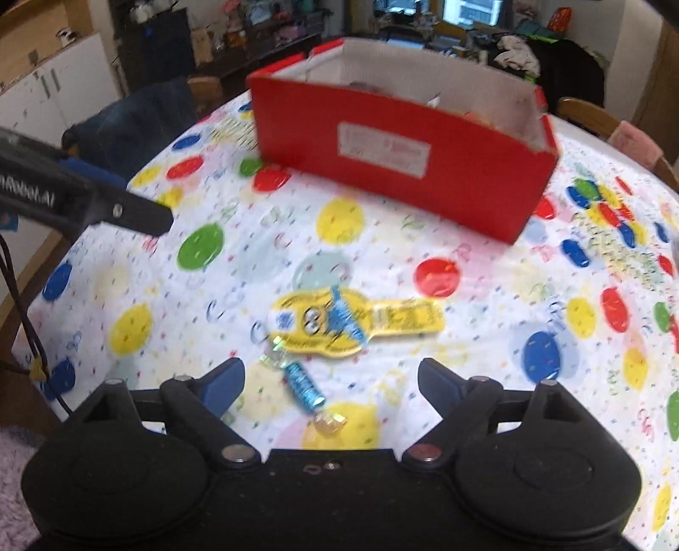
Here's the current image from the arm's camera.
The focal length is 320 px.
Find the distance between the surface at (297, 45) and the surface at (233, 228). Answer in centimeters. 387.4 cm.
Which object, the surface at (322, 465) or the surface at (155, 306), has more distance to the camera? The surface at (155, 306).
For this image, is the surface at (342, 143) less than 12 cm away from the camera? No.
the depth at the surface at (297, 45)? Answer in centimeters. 291.1 cm.
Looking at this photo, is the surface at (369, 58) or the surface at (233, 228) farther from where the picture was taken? The surface at (369, 58).
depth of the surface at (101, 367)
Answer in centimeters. 19.7 cm.
